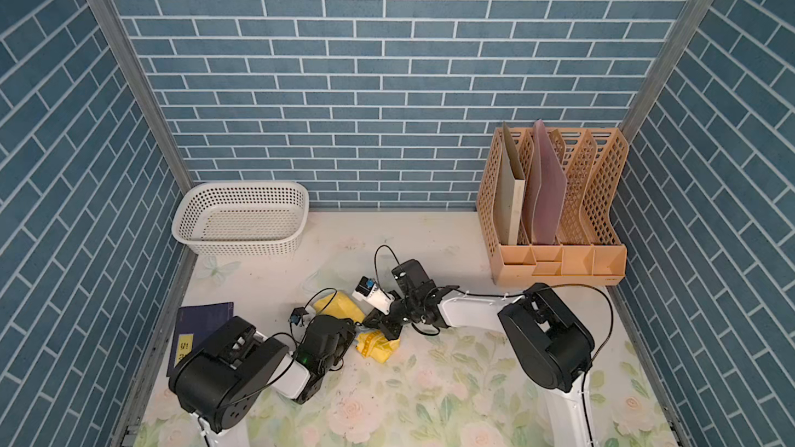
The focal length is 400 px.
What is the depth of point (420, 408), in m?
0.861
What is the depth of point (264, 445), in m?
0.813
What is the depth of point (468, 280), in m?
1.069
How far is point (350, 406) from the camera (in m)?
0.862
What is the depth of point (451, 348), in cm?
94.6
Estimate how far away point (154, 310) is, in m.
1.028
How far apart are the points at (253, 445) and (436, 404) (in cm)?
38.6
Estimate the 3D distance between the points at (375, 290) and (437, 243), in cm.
36.2
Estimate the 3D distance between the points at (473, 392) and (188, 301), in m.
0.729
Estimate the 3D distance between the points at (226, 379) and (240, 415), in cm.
5.1
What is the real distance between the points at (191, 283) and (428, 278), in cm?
64.1
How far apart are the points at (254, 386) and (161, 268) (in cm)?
69.7
